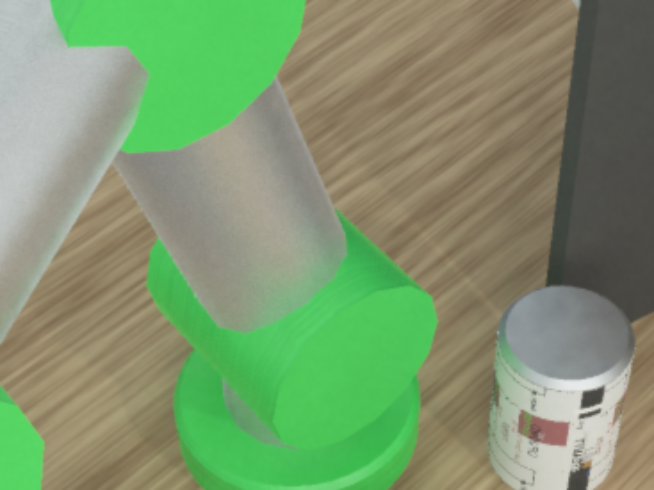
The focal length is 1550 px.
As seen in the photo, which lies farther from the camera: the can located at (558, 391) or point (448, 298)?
point (448, 298)

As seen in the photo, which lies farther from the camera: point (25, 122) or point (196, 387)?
point (196, 387)

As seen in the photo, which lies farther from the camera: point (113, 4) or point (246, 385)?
point (246, 385)

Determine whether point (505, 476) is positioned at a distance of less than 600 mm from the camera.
No.

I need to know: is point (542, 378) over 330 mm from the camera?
Yes.

